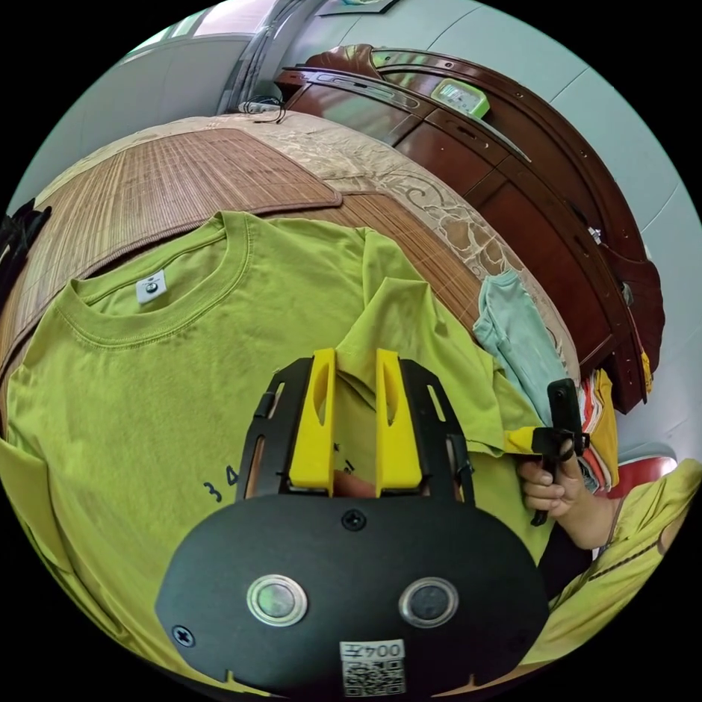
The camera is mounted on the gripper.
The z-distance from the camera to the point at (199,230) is 23.3 cm.
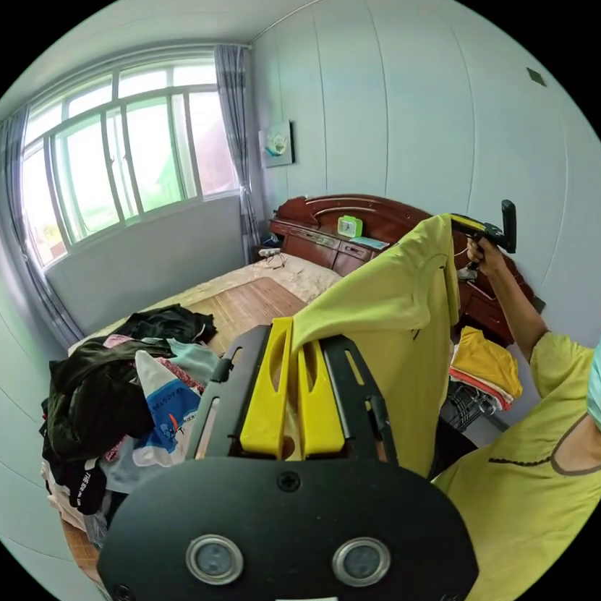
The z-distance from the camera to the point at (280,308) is 191.2 cm.
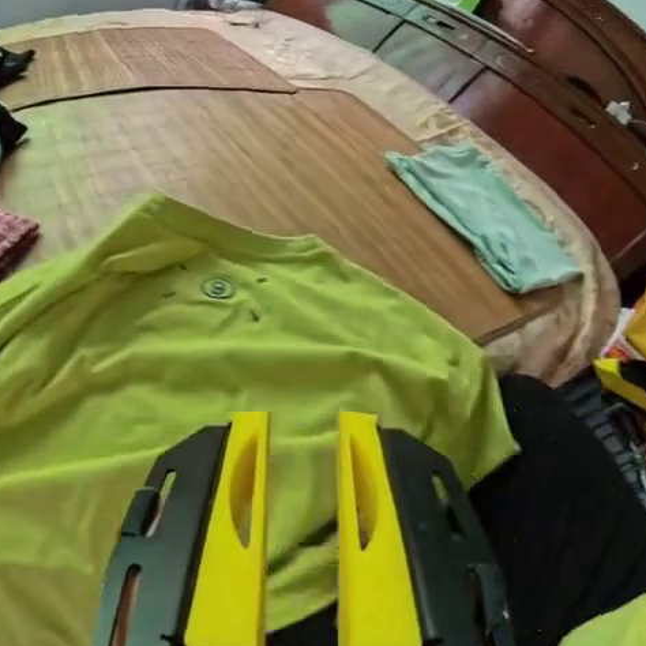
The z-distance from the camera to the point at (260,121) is 90.8 cm.
